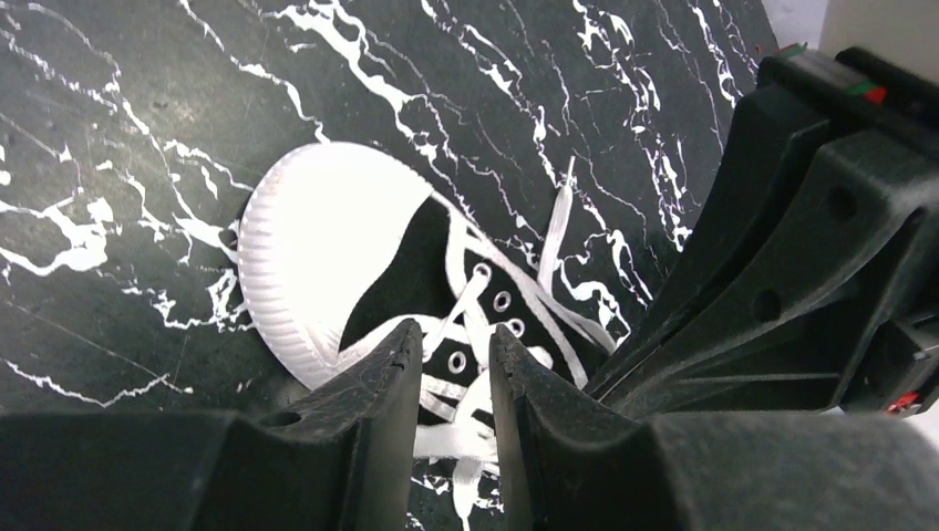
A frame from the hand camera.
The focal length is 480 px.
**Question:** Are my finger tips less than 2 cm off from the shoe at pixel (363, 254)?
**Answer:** No.

